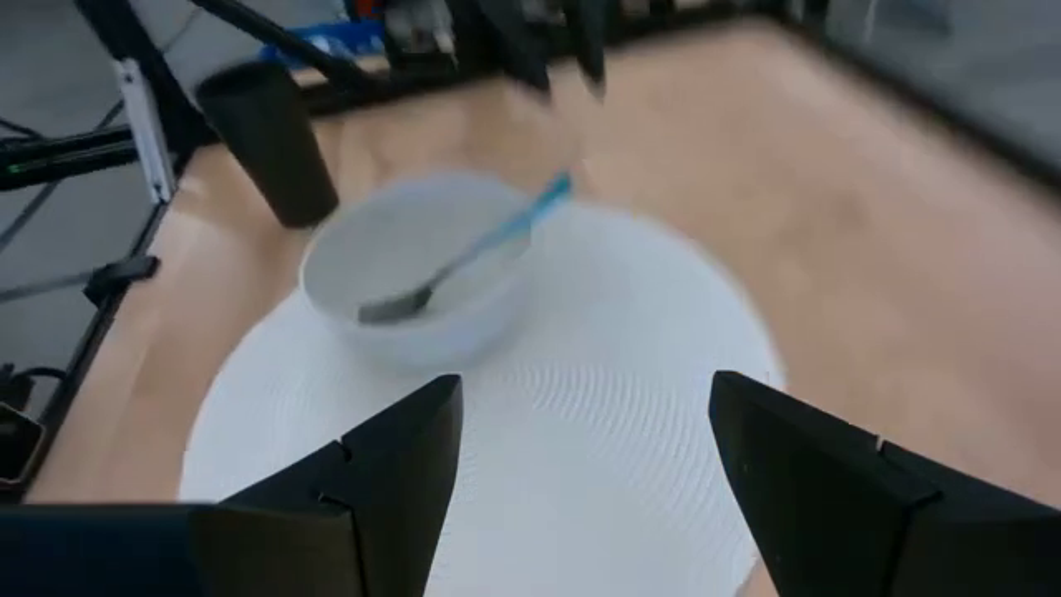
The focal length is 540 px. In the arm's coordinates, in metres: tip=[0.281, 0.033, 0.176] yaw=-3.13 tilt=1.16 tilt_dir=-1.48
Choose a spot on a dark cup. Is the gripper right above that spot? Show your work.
Dark cup: at (249, 97)
Going straight down, the gripper lands: below the picture
Gap right in the picture ~ -0.232 m
Gap up in the picture ~ 0.327 m
Picture right, in the arm's axes = (cos(yaw), sin(yaw)) = (cos(-3.13), sin(-3.13)) = (-1.000, -0.012)
Picture up, in the arm's axes = (-sin(yaw), cos(yaw)) = (0.012, -1.000)
Move = gap right * picture right + gap up * picture up = -0.232 * (-1.000, -0.012) + 0.327 * (0.012, -1.000) = (0.236, -0.324) m
Goal = tip + move = (0.281, 0.033) + (0.236, -0.324) = (0.517, -0.291) m
Length of the move = sqrt(0.236**2 + (-0.324)**2) = 0.401 m
Lined up (within 0.02 m)? 0.401 >= 0.02, so no
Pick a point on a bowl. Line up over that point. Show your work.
Bowl: at (392, 237)
Going straight down, the gripper lands: below the picture
Gap right in the picture ~ -0.138 m
Gap up in the picture ~ 0.248 m
Picture right, in the arm's axes = (cos(yaw), sin(yaw)) = (cos(-3.13), sin(-3.13)) = (-1.000, -0.012)
Picture up, in the arm's axes = (-sin(yaw), cos(yaw)) = (0.012, -1.000)
Move = gap right * picture right + gap up * picture up = -0.138 * (-1.000, -0.012) + 0.248 * (0.012, -1.000) = (0.141, -0.246) m
Goal = tip + move = (0.281, 0.033) + (0.141, -0.246) = (0.422, -0.213) m
Length of the move = sqrt(0.141**2 + (-0.246)**2) = 0.284 m
Lined up to begin with (within 0.02 m)? 0.284 >= 0.02, so no
